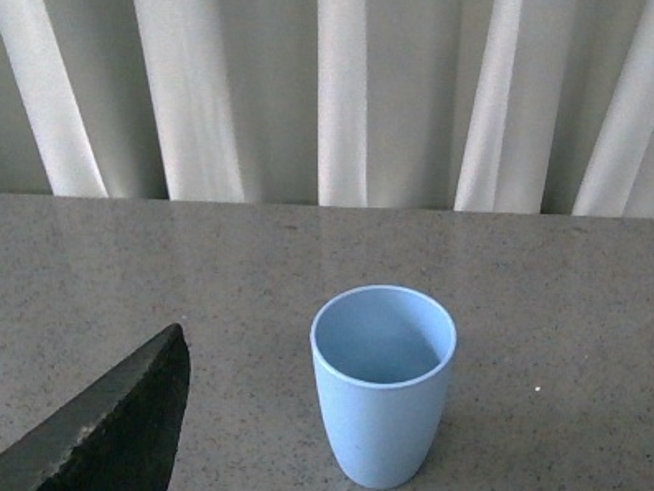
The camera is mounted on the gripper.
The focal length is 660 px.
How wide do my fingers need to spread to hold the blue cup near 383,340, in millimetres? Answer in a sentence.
The blue cup near 383,340 has a width of 69 millimetres.

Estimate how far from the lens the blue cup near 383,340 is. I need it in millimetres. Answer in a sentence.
The blue cup near 383,340 appears at a camera distance of 407 millimetres.

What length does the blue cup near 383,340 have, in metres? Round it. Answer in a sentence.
The longest measurement of the blue cup near 383,340 is around 0.12 metres.

